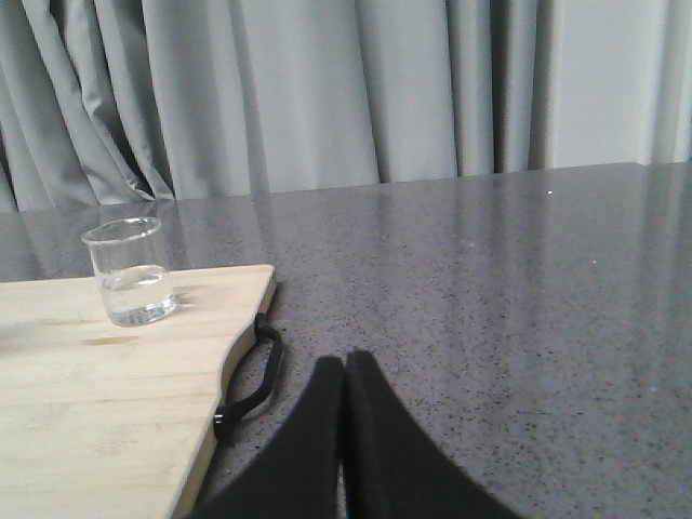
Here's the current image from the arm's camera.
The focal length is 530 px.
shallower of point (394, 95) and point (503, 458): point (503, 458)
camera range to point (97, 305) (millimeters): 389
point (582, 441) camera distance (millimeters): 243
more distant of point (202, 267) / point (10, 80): point (10, 80)
